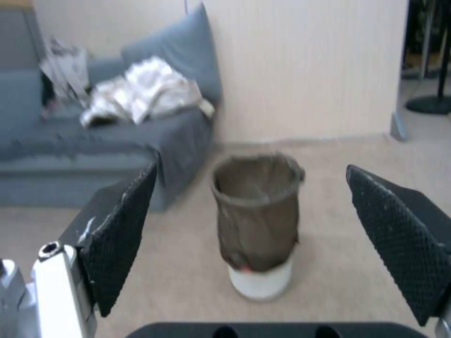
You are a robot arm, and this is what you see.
### Before I do anything, I need to know how wide the trash can is. Answer in cm. Round it.
21

### How far does the trash can lie from the point of view of this shot? Answer in cm. Round it.
54

